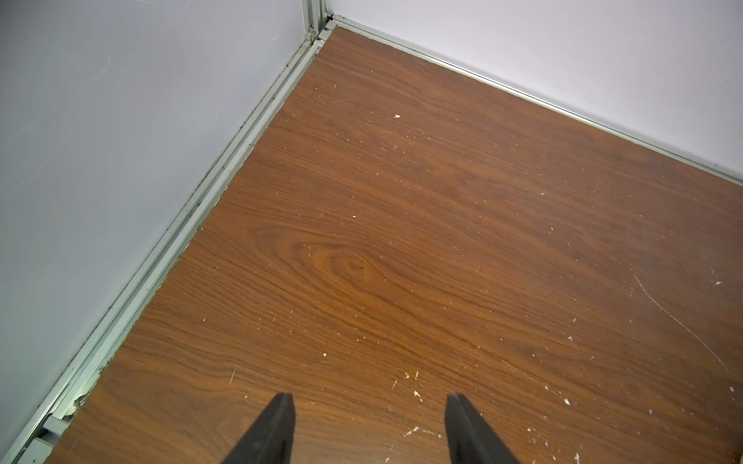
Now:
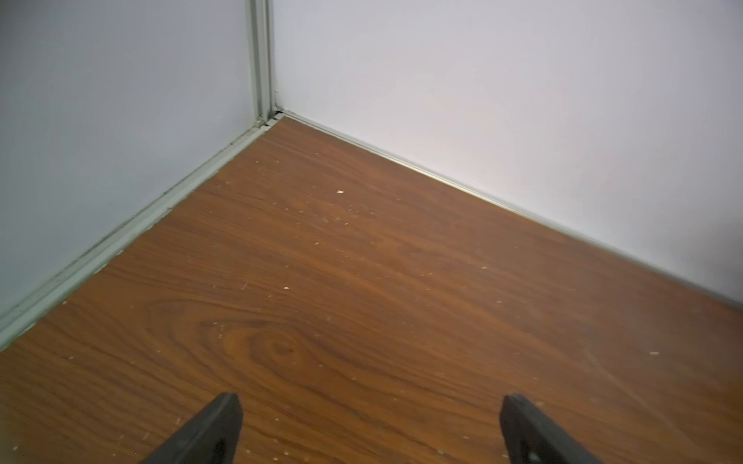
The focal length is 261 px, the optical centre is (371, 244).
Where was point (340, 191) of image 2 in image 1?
[397, 116]
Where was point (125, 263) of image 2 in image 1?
[231, 197]
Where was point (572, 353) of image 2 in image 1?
[619, 280]
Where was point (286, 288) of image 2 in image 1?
[354, 216]
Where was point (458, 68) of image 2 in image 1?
out of view
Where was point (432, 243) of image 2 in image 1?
[489, 169]
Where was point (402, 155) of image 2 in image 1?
[464, 61]
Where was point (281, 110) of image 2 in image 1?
[332, 16]
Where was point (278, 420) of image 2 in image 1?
[357, 315]
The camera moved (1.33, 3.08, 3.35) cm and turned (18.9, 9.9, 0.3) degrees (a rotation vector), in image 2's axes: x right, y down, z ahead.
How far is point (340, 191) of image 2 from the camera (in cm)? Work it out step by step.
Match in image 1: (397, 116)
Lens distortion: small, but non-square pixels can throw off triangulation
Estimated depth ≈ 39.2 cm
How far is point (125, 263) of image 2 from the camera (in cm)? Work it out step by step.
Match in image 1: (231, 197)
Lens distortion: small
Without the rotation = (231, 197) rotated by (-18.9, -9.9, -0.3) degrees = (167, 285)
Shift in x = 167 − 125 = 42 px
Pixels from centre = 167 − 371 = -204 px
Depth = (focal length × move right − pixels from centre × move ahead) / shift = (261 × 1.33 − (-204) × 3.35) / 42 = (347.13 − (-683.4)) / 42 = 1030.53 / 42 = 24.5 cm
